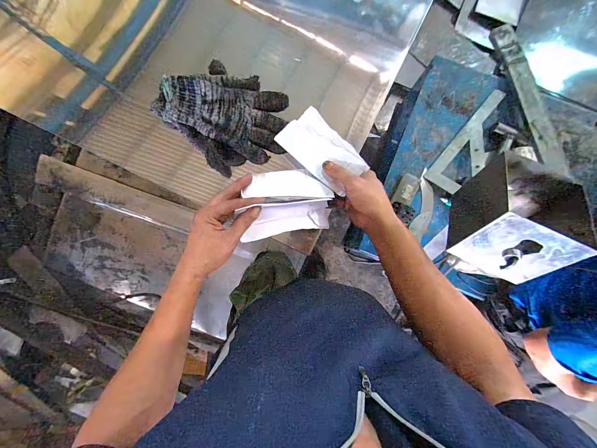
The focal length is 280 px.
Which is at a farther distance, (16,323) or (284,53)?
(16,323)

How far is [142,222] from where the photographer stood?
4.516ft

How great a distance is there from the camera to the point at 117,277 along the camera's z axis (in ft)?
4.667

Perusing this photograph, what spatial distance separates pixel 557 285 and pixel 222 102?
34.55 inches

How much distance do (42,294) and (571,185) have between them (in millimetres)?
2130

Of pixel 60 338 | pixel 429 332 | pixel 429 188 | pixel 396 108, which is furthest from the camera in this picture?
pixel 60 338

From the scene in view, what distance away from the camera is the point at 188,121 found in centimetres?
47.2

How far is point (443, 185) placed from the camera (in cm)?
93.7

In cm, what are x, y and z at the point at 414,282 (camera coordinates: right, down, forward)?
(16.2, 8.2, 38.7)

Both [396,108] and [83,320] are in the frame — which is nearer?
[396,108]

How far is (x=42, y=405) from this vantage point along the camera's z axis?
135.2 cm

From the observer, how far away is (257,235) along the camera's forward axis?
0.444 metres

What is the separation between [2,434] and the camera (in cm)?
120.6

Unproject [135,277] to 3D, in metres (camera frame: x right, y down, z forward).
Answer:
(-0.835, 0.276, 1.423)

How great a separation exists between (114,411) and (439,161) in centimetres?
103.4

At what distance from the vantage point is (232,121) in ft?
1.592

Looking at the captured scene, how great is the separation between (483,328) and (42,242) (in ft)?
6.533

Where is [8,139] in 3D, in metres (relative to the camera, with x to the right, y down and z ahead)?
(-1.506, -0.440, 1.446)

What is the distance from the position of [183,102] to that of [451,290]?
500 mm

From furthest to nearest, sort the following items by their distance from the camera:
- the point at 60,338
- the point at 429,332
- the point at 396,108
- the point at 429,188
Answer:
the point at 60,338, the point at 396,108, the point at 429,188, the point at 429,332

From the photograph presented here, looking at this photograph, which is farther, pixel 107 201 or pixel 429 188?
pixel 107 201

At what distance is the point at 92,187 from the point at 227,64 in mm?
1185

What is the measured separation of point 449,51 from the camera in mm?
1380
